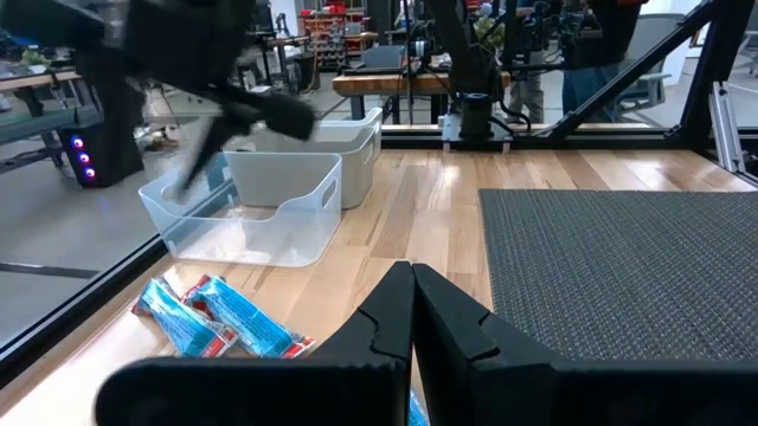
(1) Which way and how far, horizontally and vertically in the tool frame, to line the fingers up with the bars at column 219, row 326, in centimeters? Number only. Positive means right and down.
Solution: (-14.3, 13.5)
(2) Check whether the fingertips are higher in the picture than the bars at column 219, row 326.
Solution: yes
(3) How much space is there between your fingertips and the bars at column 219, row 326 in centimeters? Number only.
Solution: 25.7
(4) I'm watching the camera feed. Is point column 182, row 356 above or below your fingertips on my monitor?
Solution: below
